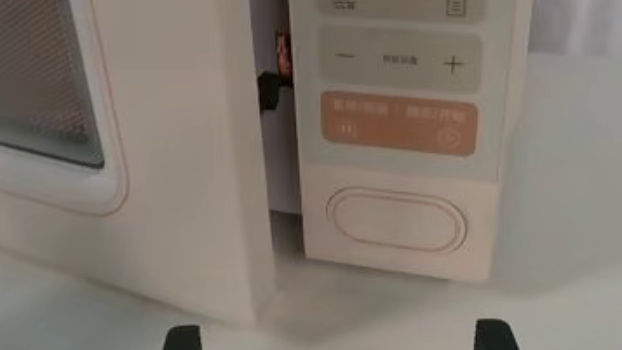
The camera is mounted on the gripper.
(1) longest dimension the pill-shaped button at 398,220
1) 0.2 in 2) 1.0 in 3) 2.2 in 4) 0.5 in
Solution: 3
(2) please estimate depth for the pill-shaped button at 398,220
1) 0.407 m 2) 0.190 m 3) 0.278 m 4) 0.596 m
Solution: 3
